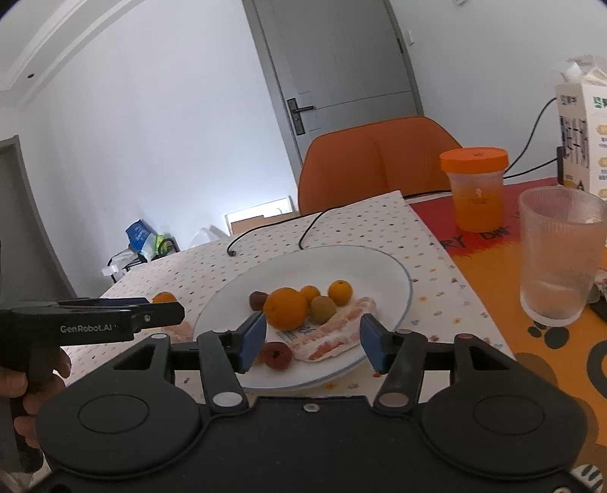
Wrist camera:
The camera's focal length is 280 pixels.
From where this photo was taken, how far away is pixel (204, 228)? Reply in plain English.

70.4 inches from the camera.

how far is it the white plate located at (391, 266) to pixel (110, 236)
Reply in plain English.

Looks like 97.5 inches.

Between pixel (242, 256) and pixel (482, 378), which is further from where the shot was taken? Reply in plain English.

Pixel (242, 256) is more distant.

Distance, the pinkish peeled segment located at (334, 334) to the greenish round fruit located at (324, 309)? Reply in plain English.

Looks like 1.5 inches.

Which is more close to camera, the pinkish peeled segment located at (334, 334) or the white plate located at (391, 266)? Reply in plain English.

It's the pinkish peeled segment.

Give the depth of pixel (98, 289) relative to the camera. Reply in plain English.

Looks like 87.0 inches.

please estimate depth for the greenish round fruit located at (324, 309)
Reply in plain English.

It's roughly 10.0 inches from the lens.

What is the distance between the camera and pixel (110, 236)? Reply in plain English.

I'd say 77.6 inches.

